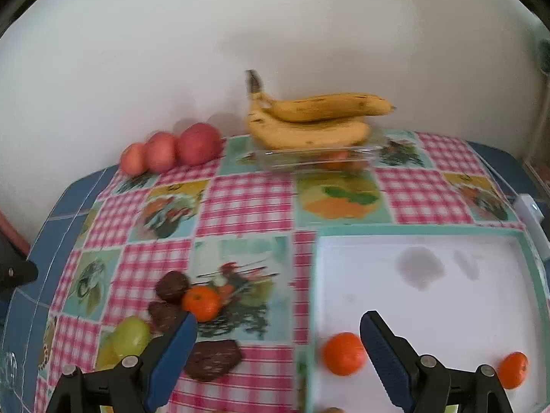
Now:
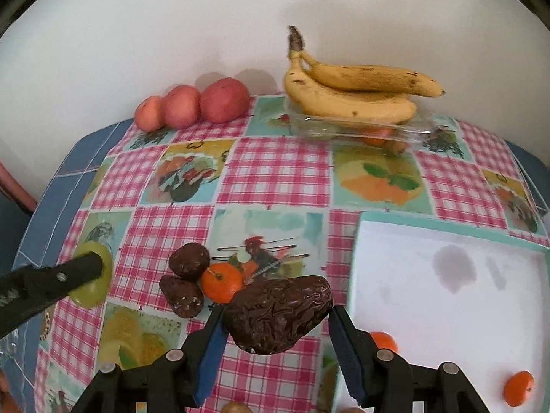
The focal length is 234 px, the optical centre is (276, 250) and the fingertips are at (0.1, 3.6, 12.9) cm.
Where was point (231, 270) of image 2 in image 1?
[208, 291]
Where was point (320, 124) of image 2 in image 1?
[281, 157]
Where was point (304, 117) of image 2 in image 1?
[265, 152]
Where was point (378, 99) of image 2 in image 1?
[332, 126]
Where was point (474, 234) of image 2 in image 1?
[437, 232]
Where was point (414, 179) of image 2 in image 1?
[372, 193]
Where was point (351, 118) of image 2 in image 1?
[307, 147]
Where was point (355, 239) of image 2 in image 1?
[314, 251]
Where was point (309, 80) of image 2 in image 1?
[268, 118]
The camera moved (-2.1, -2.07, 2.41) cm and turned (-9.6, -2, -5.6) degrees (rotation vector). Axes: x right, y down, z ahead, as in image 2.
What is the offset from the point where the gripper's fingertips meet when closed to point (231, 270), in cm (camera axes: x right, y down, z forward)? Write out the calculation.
In image 1: (208, 291)
Lens distortion: small
With the camera's turn undone = (208, 291) rotated by (9.6, 2, 5.6) degrees = (216, 245)
Disparity in y = 245 − 270 = -25 px
Pixels from centre = 245 − 250 = -5 px
Depth = (focal length × move down − pixels from centre × move ahead) / disparity = (234 × (-2.07) − (-5) × 2.41) / (-25) = (-484.38 − (-12.05)) / (-25) = -472.33 / (-25) = 18.9 cm
Right of the camera = (x − centre x) × depth / focal length = (231 − 276) × 18.9 / 234 = -3.6 cm
Down from the camera = (y − centre y) × depth / focal length = (270 − 250) × 18.9 / 234 = 1.6 cm
From the fingertips = (right, down, depth) − fingertips = (-3.6, 1.6, 18.9) − (0.1, 3.6, 12.9) = (-3.7, -2.0, 6.0) cm
Would the fingertips close on that exact spot? no
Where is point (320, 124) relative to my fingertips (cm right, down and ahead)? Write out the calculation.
In image 1: (281, 157)
Lens distortion: too large to triangulate
Depth ≈ 22.8 cm
Right of the camera ≈ 4.8 cm
Down from the camera ≈ -13.9 cm
From the fingertips = (right, down, depth) − fingertips = (4.8, -13.9, 22.8) − (0.1, 3.6, 12.9) = (4.7, -17.5, 9.9) cm
Would the fingertips close on that exact spot? no
